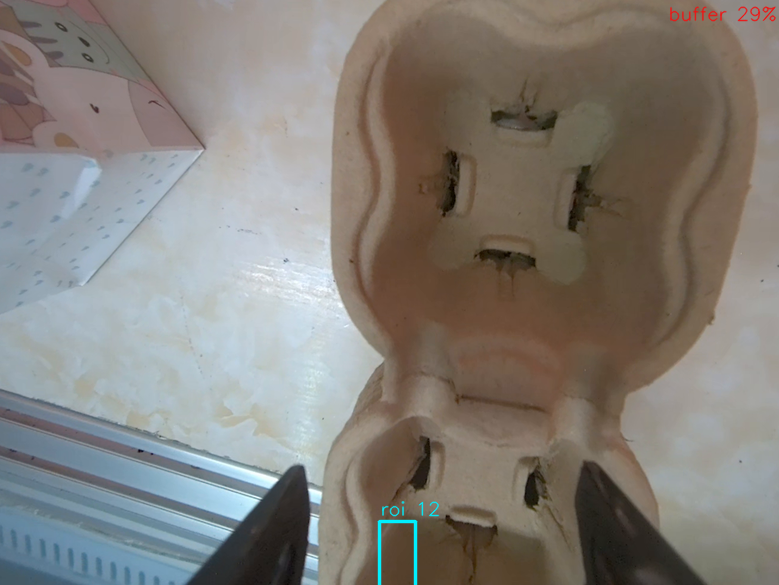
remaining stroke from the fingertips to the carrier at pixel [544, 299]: 5.3 centimetres.
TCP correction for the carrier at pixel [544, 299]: 3.6 centimetres to the right, then 1.4 centimetres up.
